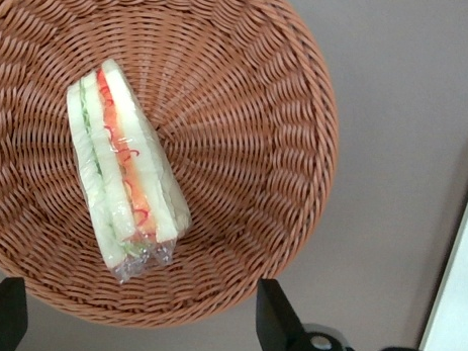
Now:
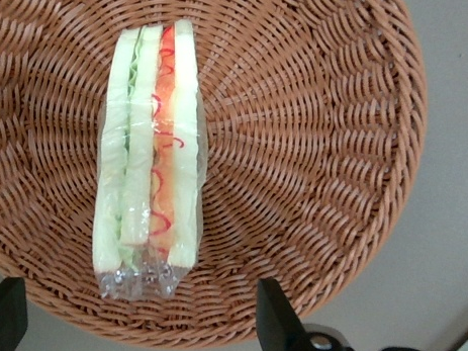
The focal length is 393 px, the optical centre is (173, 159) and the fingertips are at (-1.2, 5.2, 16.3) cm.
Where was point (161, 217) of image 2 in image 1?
[140, 211]
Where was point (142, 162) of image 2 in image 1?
[111, 177]
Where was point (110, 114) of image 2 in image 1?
[80, 153]
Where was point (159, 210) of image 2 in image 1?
[136, 206]
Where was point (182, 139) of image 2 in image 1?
[136, 149]
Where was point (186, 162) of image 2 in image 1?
[144, 164]
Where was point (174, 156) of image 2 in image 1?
[134, 163]
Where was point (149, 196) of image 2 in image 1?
[127, 201]
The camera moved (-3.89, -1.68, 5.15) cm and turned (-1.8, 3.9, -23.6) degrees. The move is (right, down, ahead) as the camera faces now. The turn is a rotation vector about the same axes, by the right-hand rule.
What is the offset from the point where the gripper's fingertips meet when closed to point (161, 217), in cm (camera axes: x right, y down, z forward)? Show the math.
Same point in image 1: (140, 211)
Lens distortion: small
Corrected for the turn = (140, 211) rotated by (1.8, -3.9, 23.6) degrees = (98, 176)
Shift in x = 98 − 161 = -63 px
Pixels from centre = 98 − 173 = -75 px
Depth = (focal length × move right − pixels from centre × move ahead) / shift = (393 × (-3.89) − (-75) × 5.15) / (-63) = (-1528.77 − (-386.25)) / (-63) = -1142.52 / (-63) = 18.1 cm
Right of the camera = (x − centre x) × depth / focal length = (161 − 173) × 18.1 / 393 = -0.6 cm
Down from the camera = (y − centre y) × depth / focal length = (217 − 159) × 18.1 / 393 = 2.7 cm
From the fingertips = (right, down, depth) − fingertips = (-0.6, 2.7, 18.1) − (-1.2, 5.2, 16.3) = (0.6, -2.5, 1.8) cm
Between the fingers? no
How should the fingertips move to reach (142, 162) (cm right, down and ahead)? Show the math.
Same point in image 1: (111, 177)
Lens distortion: small
Corrected for the turn = (111, 177) rotated by (1.8, -3.9, 23.6) degrees = (84, 133)
Shift in x = 84 − 142 = -58 px
Pixels from centre = 84 − 173 = -89 px
Depth = (focal length × move right − pixels from centre × move ahead) / shift = (393 × (-3.89) − (-89) × 5.15) / (-58) = (-1528.77 − (-458.35)) / (-58) = -1070.42 / (-58) = 18.5 cm
Right of the camera = (x − centre x) × depth / focal length = (142 − 173) × 18.5 / 393 = -1.5 cm
Down from the camera = (y − centre y) × depth / focal length = (162 − 159) × 18.5 / 393 = 0.1 cm
From the fingertips = (right, down, depth) − fingertips = (-1.5, 0.1, 18.5) − (-1.2, 5.2, 16.3) = (-0.3, -5.1, 2.2) cm
Between the fingers? no
